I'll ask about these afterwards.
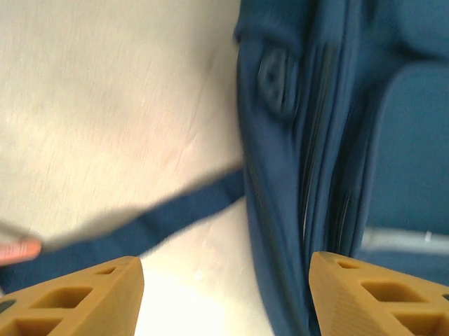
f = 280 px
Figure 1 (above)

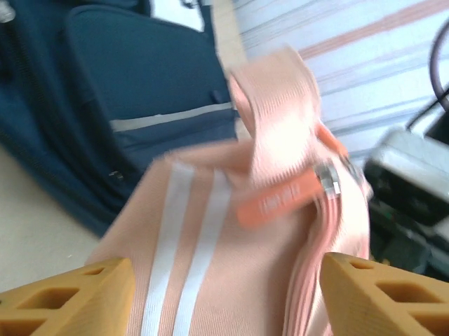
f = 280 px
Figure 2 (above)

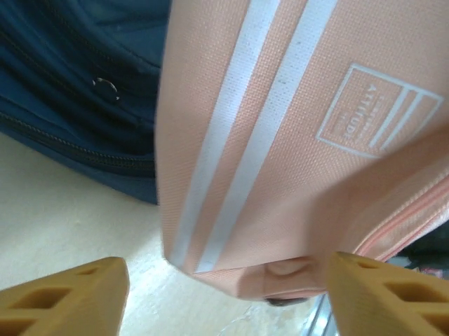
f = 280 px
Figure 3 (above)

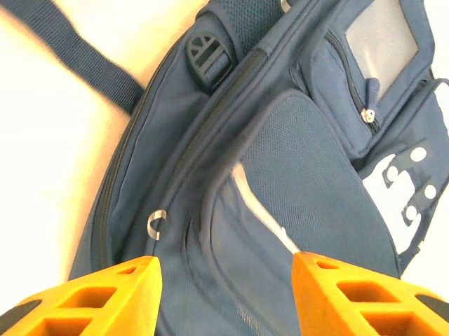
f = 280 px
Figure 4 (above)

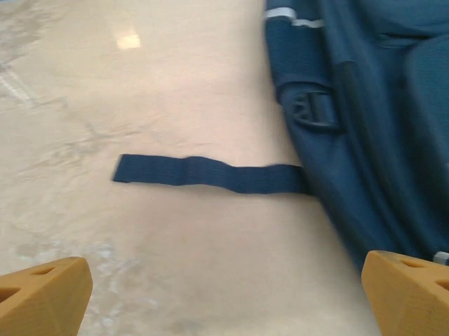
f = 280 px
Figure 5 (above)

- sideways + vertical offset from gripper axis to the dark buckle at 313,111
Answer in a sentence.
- You'd go 6.3 centimeters right and 2.1 centimeters up.
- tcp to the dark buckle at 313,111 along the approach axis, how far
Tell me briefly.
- 13.0 centimeters from the fingertips.
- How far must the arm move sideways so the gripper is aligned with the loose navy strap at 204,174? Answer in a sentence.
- It's 1.7 centimeters left.
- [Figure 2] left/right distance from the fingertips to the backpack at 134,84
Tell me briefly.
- Best guess: 8.3 centimeters left.
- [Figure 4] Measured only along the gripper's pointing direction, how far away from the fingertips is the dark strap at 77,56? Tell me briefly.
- Around 12.0 centimeters to go.
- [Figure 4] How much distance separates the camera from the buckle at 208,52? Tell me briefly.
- Around 19.1 centimeters.
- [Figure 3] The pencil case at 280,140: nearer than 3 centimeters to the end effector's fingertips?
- No
